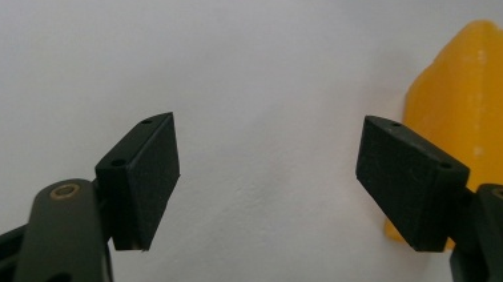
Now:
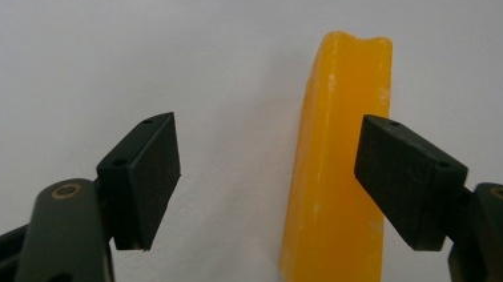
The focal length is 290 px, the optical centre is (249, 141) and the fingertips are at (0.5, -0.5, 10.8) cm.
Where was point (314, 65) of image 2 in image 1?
[446, 50]
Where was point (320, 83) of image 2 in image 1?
[460, 65]
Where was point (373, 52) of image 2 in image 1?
out of view
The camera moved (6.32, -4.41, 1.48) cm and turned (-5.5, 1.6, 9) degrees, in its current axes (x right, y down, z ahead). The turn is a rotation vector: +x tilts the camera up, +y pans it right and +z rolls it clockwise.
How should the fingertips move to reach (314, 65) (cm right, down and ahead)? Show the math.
Same point in image 1: (446, 50)
Lens distortion: small
With the camera's turn undone = (446, 50) rotated by (5.5, -1.6, -9) degrees = (423, -10)
Parallax in x = 423 − 314 = 109 px
Pixels from centre = 423 − 249 = 174 px
Depth = (focal length × move right − pixels from centre × move ahead) / parallax = (290 × 6.32 − 174 × 1.48) / 109 = (1832.8 − 257.52) / 109 = 1575.28 / 109 = 14.5 cm
Right of the camera = (x − centre x) × depth / focal length = (314 − 249) × 14.5 / 290 = 3.2 cm
Down from the camera = (y − centre y) × depth / focal length = (65 − 141) × 14.5 / 290 = -3.8 cm
From the fingertips = (right, down, depth) − fingertips = (3.2, -3.8, 14.5) − (0.5, -0.5, 10.8) = (2.7, -3.3, 3.7) cm
Between the fingers? no
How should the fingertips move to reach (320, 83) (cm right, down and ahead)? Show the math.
Same point in image 1: (460, 65)
Lens distortion: small
With the camera's turn undone = (460, 65) rotated by (5.5, -1.6, -9) degrees = (438, 4)
Parallax in x = 438 − 320 = 118 px
Pixels from centre = 438 − 249 = 189 px
Depth = (focal length × move right − pixels from centre × move ahead) / parallax = (290 × 6.32 − 189 × 1.48) / 118 = (1832.8 − 279.72) / 118 = 1553.08 / 118 = 13.2 cm
Right of the camera = (x − centre x) × depth / focal length = (320 − 249) × 13.2 / 290 = 3.2 cm
Down from the camera = (y − centre y) × depth / focal length = (83 − 141) × 13.2 / 290 = -2.6 cm
From the fingertips = (right, down, depth) − fingertips = (3.2, -2.6, 13.2) − (0.5, -0.5, 10.8) = (2.7, -2.1, 2.4) cm
Between the fingers? no
